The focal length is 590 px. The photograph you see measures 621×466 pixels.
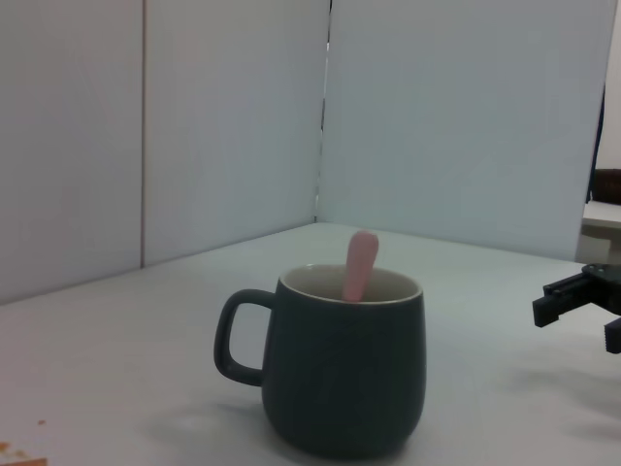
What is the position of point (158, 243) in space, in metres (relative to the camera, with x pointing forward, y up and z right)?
(0.674, -0.009, -0.165)

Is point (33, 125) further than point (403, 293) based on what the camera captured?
Yes

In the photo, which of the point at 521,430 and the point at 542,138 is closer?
the point at 521,430

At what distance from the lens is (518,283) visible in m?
0.679

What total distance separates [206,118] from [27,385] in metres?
0.409

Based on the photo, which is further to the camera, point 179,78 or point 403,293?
point 179,78

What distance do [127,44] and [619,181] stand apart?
6.176ft

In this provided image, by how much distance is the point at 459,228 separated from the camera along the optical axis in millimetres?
889

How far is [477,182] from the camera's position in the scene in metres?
0.866

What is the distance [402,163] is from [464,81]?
15.0 centimetres

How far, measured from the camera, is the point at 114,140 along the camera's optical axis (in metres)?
0.592

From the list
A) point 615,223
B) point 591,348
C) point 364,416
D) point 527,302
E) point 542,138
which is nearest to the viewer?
point 364,416

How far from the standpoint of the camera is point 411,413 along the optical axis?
323 millimetres

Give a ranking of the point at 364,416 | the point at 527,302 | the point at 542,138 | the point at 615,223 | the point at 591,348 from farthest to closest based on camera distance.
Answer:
the point at 615,223, the point at 542,138, the point at 527,302, the point at 591,348, the point at 364,416

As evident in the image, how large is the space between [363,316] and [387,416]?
0.187ft

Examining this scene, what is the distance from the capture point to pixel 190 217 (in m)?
0.715

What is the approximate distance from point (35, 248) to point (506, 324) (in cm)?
42.9

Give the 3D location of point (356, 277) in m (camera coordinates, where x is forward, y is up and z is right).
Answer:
(0.355, -0.025, 0.032)

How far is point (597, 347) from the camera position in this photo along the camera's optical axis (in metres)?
0.498

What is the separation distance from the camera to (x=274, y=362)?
32.5cm

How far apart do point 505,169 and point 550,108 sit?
99 millimetres

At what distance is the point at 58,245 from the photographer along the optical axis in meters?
0.554

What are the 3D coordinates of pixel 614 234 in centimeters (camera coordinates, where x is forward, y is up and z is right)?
(174.7, 0.3, 90.8)
